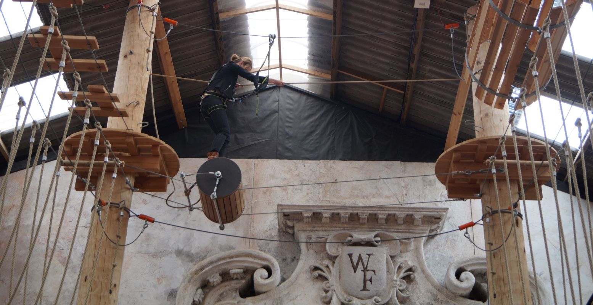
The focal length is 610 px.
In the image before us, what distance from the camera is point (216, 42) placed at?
1095 centimetres

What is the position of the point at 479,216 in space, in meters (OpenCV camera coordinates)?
(2.92, 1.02, 9.70)

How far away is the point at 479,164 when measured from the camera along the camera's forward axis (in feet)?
23.9

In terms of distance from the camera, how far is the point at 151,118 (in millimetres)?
11219

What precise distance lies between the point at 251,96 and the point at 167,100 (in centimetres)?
163

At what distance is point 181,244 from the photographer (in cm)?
934

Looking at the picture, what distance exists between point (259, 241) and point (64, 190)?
3.29 metres

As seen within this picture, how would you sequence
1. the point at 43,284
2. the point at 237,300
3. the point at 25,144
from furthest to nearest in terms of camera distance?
the point at 25,144
the point at 237,300
the point at 43,284

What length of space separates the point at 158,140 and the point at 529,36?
4.26m

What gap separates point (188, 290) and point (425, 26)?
17.7 ft

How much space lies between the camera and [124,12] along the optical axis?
943 cm

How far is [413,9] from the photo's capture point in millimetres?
9508

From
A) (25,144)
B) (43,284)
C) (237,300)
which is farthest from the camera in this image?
(25,144)

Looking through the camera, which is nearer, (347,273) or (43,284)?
(43,284)

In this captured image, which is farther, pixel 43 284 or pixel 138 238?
pixel 138 238

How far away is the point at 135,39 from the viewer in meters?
8.16

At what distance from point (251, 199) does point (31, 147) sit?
484 cm

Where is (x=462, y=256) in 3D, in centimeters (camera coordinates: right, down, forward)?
(250, 158, 920)

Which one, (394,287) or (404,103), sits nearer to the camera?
(394,287)

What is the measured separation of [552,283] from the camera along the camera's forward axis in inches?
199

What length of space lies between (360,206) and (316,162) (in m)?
1.57

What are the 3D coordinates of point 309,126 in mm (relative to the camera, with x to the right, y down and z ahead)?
(239, -475, 11227)

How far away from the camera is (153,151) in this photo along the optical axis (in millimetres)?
7098
